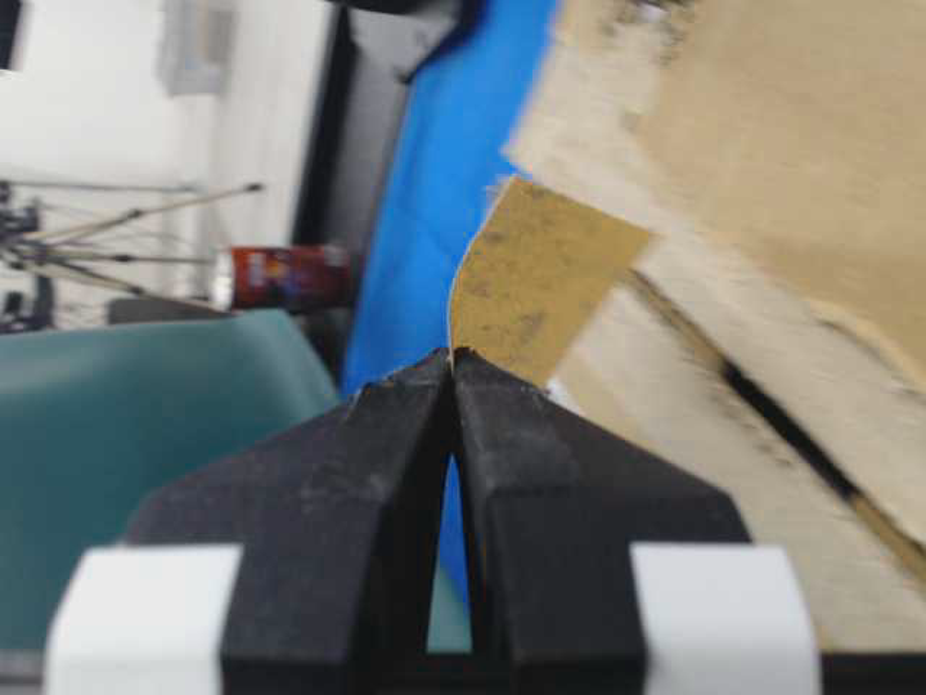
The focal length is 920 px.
the can at <294, 278> size along longest axis (centimeters): 12.9
distance from camera to the can at <294, 278> (centimeters): 85.1
the can at <294, 278> grip opening (centimeters): 5.5
